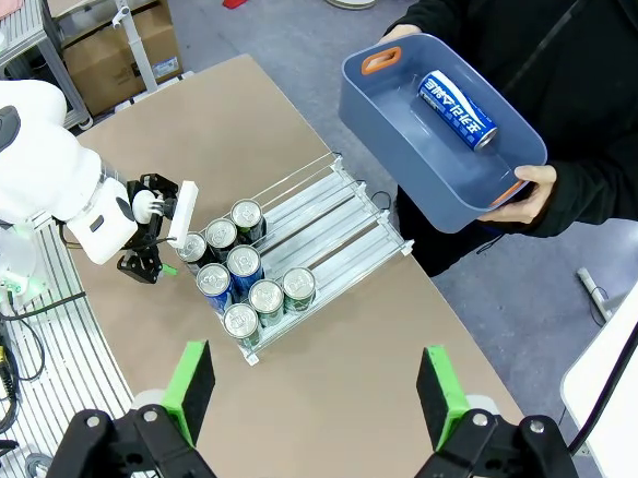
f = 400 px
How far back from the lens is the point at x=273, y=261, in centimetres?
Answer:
About 73.3 cm.
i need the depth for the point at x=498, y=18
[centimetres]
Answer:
About 52.1 cm.
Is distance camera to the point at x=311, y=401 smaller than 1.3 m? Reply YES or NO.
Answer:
YES.
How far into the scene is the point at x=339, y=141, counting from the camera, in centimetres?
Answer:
About 193.5 cm.
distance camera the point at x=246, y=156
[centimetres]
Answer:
About 82.1 cm.
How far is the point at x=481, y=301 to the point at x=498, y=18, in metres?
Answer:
About 1.444 m.
